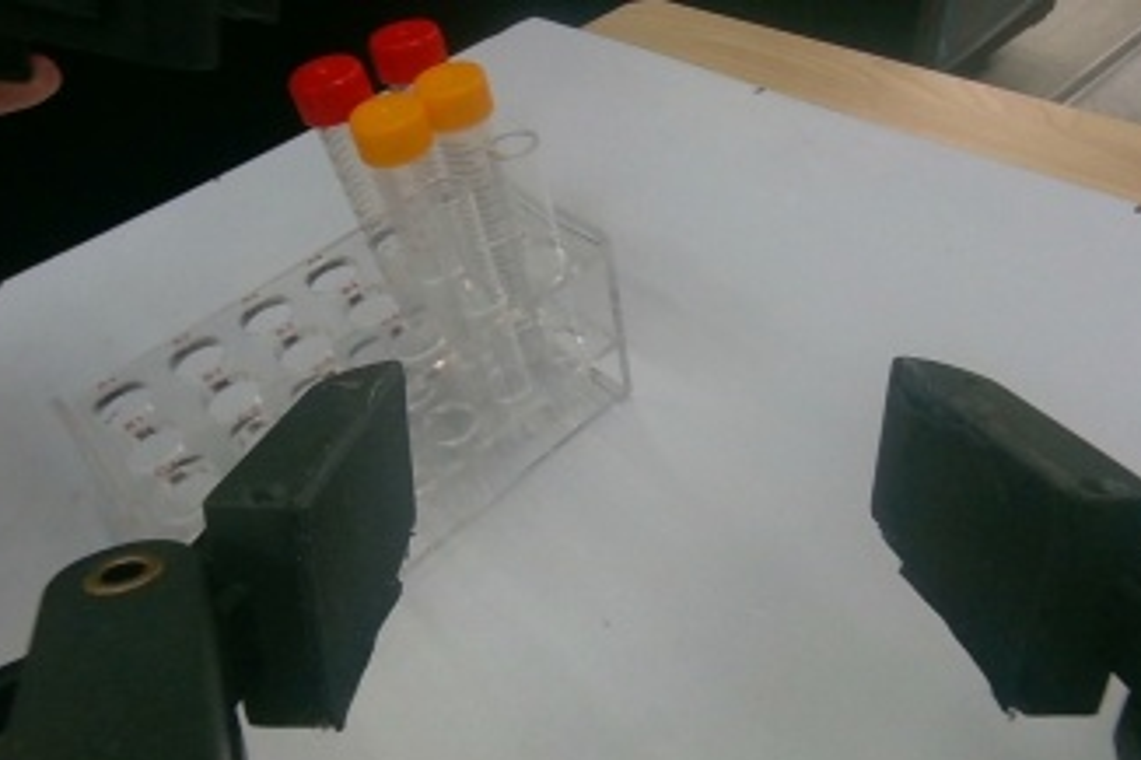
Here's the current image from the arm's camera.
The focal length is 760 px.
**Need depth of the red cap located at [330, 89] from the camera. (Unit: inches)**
about 8.1 inches

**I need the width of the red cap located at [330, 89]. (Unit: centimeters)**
about 2.1 centimeters

